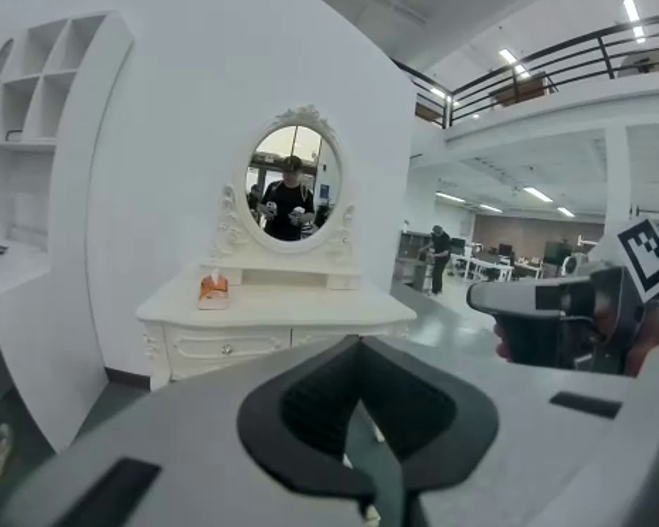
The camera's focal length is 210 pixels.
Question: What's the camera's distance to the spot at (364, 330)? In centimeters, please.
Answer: Roughly 76.3 centimeters

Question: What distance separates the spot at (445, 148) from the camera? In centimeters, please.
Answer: Roughly 291.3 centimeters

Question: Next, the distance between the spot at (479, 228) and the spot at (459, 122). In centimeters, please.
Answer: Roughly 399.9 centimeters

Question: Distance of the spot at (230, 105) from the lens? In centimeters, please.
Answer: Roughly 78.1 centimeters

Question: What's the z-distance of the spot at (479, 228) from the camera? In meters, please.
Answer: Roughly 5.387 meters

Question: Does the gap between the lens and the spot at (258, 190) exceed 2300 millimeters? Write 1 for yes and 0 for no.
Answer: 0

